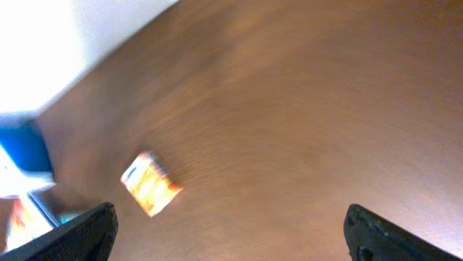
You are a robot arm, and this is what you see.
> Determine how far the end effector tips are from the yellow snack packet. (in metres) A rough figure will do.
0.28m
